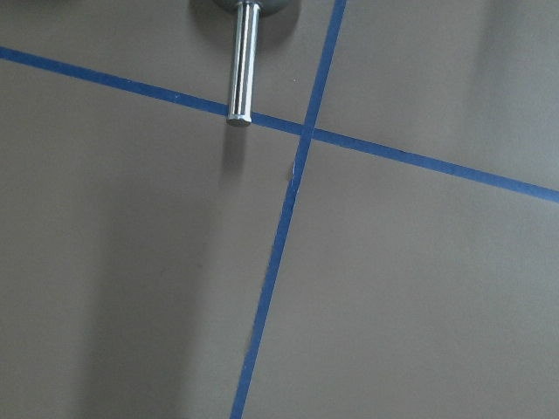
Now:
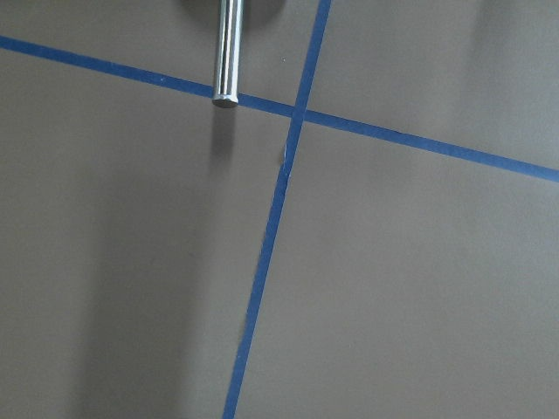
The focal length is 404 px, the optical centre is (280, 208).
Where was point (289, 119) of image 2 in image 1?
[298, 137]
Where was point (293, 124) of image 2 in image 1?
[301, 142]
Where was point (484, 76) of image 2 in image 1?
[486, 99]
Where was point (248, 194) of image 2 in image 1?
[257, 208]
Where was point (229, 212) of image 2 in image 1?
[238, 226]
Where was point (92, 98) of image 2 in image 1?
[108, 113]
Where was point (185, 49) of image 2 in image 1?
[199, 68]
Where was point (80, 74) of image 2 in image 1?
[97, 90]
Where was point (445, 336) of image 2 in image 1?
[445, 350]
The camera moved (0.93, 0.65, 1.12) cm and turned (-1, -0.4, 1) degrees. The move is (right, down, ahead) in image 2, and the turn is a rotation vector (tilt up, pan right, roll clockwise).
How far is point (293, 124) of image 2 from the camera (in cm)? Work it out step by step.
In image 1: (301, 142)
Lens distortion: small
With the camera's turn undone = (301, 142) rotated by (1, 0.4, -1) degrees = (303, 134)
Parallax in x = 303 − 293 = 10 px
Pixels from centre = 303 − 280 = 23 px
Depth = (focal length × move right − pixels from centre × move ahead) ÷ parallax = (404 × 0.93 − 23 × 1.12) ÷ 10 = (375.72 − 25.76) ÷ 10 = 349.96 ÷ 10 = 35.0 cm
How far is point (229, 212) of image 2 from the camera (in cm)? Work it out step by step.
In image 1: (238, 226)
Lens distortion: small
With the camera's turn undone = (238, 226) rotated by (1, 0.4, -1) degrees = (241, 220)
Parallax in x = 241 − 229 = 12 px
Pixels from centre = 241 − 280 = -39 px
Depth = (focal length × move right − pixels from centre × move ahead) ÷ parallax = (404 × 0.93 − (-39) × 1.12) ÷ 12 = (375.72 − (-43.68)) ÷ 12 = 419.4 ÷ 12 = 34.9 cm
